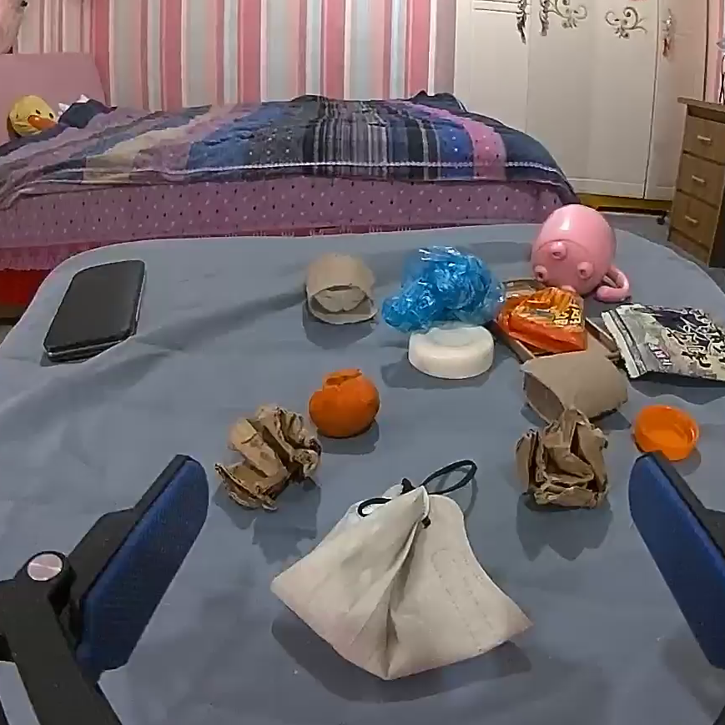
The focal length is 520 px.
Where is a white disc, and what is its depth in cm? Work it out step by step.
Pixel: (451, 354)
Edge pixels: (408, 351), (494, 351)
Apparent size = 494 - 408 = 86 px
Physical size ≈ 5.8 cm
Depth = focal length × physical size / apparent size = 520 × 5.8 / 86 = 35.1 cm
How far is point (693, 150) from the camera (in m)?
2.09
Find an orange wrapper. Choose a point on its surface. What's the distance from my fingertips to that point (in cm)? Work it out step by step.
Where the fingertips would meet: pixel (414, 450), depth ≈ 13.1 cm
Orange wrapper: pixel (541, 319), depth ≈ 37.3 cm
Forward = object depth - fingertip depth = 37.3 - 13.1 = 24.2 cm
Right of the fingertips ≈ 9.3 cm
Down from the fingertips ≈ -3.2 cm
Distance = √(forward² + right² + down²) = √(24.2² + 9.3² + (-3.2)²) = 26.1 cm
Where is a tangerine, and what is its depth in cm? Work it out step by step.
Pixel: (342, 405)
Edge pixels: (308, 407), (379, 400)
Apparent size = √((379 - 308)² + (407 - 400)²) = 71 px
Physical size ≈ 4.0 cm
Depth = focal length × physical size / apparent size = 520 × 4.0 / 71 = 29.3 cm
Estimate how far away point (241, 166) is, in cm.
121.7
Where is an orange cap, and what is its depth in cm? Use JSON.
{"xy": [666, 430], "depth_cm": 27.8}
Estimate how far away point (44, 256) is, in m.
1.20
